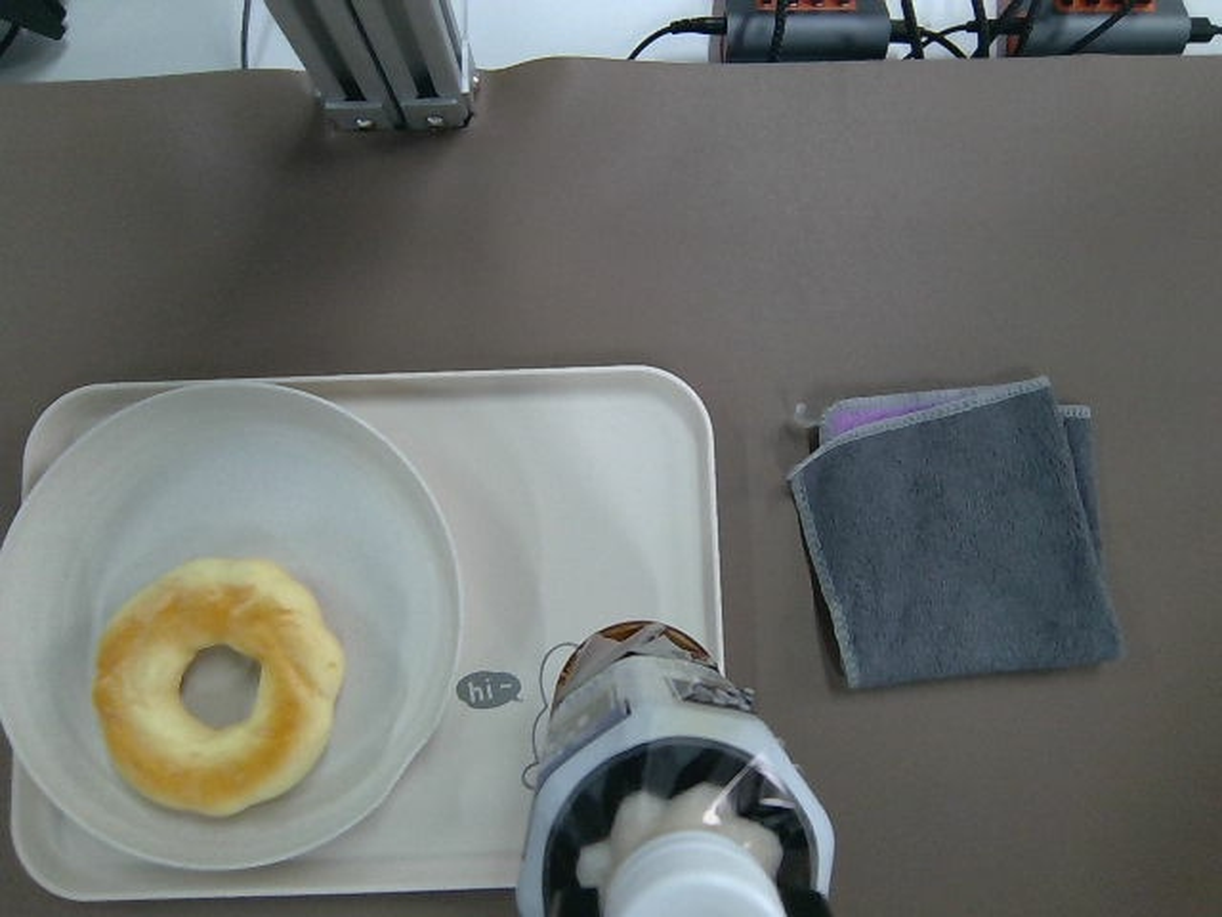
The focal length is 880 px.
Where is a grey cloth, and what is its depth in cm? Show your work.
Location: (948, 505)
Endpoints: (811, 552), (1097, 516)
Span in pixels = sqrt((1097 - 811)**2 + (552 - 516)**2) = 288 px
True span ~ 13.0 cm
Depth = focal length * true span / span in pixels = 880 * 13.0 / 288 = 39.7 cm
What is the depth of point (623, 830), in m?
0.185
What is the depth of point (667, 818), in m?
0.181
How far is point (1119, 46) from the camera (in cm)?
48.2
